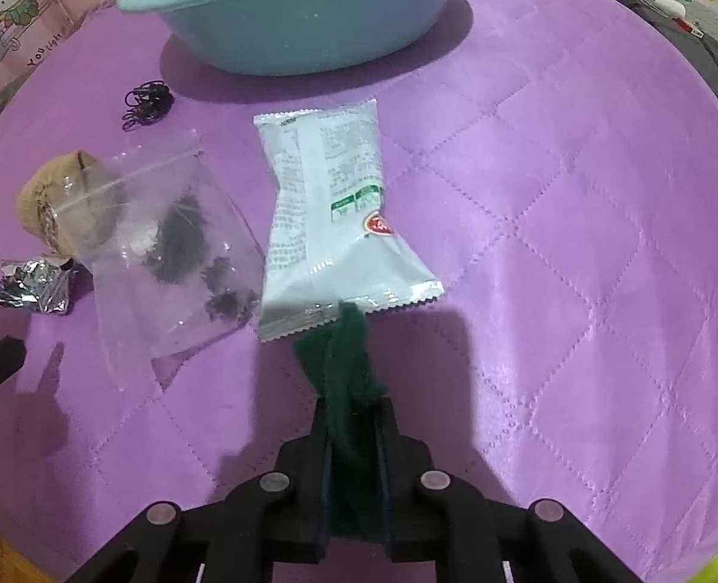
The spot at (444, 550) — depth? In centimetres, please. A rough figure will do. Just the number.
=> 6
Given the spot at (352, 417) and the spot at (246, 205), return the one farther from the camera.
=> spot at (246, 205)
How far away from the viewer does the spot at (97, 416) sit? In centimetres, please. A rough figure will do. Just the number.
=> 15
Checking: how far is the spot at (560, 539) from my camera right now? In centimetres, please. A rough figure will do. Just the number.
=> 5
